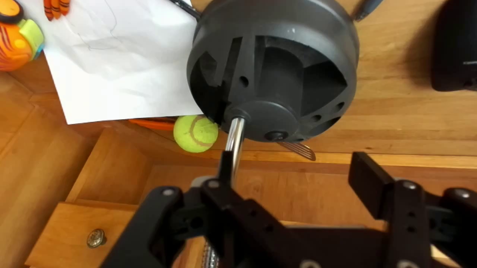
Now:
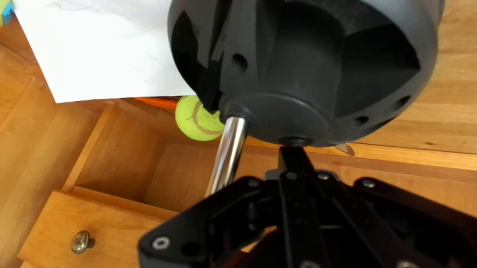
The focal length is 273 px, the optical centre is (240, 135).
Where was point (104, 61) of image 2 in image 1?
[117, 88]
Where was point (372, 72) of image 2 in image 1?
[321, 88]
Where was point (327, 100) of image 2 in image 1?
[295, 105]
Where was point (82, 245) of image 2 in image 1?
[98, 239]
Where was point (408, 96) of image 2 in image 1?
[343, 102]
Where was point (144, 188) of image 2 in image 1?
hidden
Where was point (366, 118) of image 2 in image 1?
[320, 116]
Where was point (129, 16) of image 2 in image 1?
[146, 54]
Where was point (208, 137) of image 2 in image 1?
[201, 149]
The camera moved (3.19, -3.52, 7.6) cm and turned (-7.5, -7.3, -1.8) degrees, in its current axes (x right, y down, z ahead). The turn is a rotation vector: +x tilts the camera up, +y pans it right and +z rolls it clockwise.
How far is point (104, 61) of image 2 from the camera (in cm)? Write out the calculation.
Same point in image 1: (117, 88)
Lens distortion: small
Without the rotation = (117, 88) rotated by (7.5, 7.3, 1.8) degrees = (156, 50)
Shift in x = 156 - 104 = 52 px
Pixels from centre = 156 - 240 = -84 px
Depth = (focal length * move right - pixels from centre * move ahead) / shift = (273 * 3.19 - (-84) * 7.6) / 52 = (870.87 - (-638.4)) / 52 = 1509.27 / 52 = 29.0 cm
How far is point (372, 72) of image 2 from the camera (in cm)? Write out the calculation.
Same point in image 1: (321, 88)
Lens distortion: small
Without the rotation = (321, 88) rotated by (7.5, 7.3, 1.8) degrees = (366, 50)
Shift in y = 50 - 72 = -22 px
Pixels from centre = 50 - 135 = -85 px
Depth = (focal length * move down - pixels from centre * move ahead) / shift = (273 * (-3.52) - (-85) * 7.6) / (-22) = (-960.96 - (-646)) / (-22) = -314.96 / (-22) = 14.3 cm
